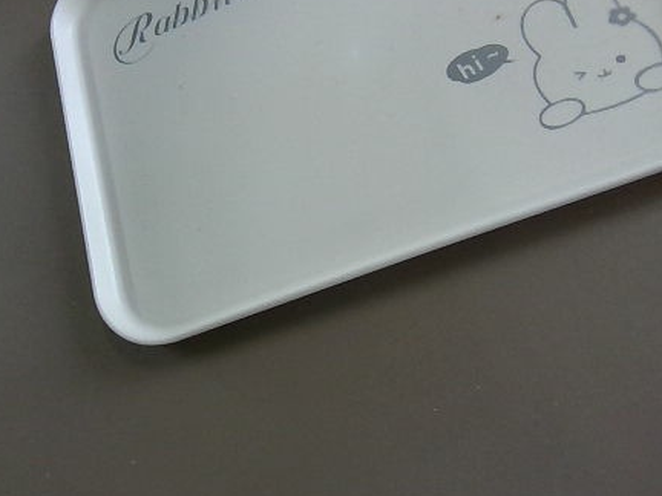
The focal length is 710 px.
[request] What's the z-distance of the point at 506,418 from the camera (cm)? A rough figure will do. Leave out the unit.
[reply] 28
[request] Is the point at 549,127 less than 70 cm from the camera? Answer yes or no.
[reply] Yes.
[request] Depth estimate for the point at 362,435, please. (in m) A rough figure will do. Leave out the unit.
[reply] 0.30
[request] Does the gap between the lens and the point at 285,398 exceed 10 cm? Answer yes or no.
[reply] Yes.
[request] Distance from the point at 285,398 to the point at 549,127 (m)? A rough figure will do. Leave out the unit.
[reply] 0.16
